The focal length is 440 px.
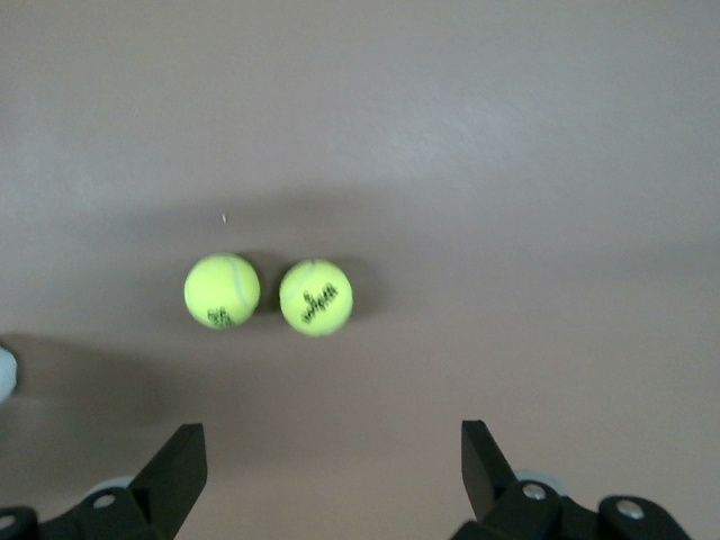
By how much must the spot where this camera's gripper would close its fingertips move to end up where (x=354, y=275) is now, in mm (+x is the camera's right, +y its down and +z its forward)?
(3, -57, 269)

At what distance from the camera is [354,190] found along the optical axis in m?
0.415

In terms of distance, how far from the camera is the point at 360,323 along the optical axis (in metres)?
0.444

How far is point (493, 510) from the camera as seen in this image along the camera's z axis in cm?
10.1

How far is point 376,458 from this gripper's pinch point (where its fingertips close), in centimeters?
34.8

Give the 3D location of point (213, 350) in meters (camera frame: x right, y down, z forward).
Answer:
(-0.156, 0.082, 0.454)

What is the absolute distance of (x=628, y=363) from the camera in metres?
0.447

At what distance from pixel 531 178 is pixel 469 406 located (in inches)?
9.52

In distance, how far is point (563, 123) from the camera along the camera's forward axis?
39.7cm

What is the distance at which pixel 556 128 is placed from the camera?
0.398 metres

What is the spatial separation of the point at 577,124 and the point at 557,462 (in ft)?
1.164

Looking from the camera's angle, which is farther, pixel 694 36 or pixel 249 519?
pixel 249 519

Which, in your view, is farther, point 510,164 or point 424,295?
point 424,295

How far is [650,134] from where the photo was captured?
1.303ft

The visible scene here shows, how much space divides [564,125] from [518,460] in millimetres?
351

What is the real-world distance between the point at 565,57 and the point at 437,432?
1.271 ft

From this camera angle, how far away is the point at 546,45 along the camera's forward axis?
0.383 metres

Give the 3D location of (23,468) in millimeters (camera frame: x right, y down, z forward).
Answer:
(-386, 224, 491)

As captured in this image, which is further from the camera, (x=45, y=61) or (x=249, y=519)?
(x=249, y=519)

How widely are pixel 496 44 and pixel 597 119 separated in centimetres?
11.6

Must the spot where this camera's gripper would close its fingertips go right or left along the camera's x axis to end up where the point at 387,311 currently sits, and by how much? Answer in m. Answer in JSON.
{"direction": "right", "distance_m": 0.036}

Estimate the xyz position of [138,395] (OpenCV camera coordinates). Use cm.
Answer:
(-24.2, 13.4, 46.7)

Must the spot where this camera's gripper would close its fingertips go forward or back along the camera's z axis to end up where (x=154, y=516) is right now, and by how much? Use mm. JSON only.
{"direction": "back", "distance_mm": 50}

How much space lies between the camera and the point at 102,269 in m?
0.437

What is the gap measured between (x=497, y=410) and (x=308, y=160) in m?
0.323
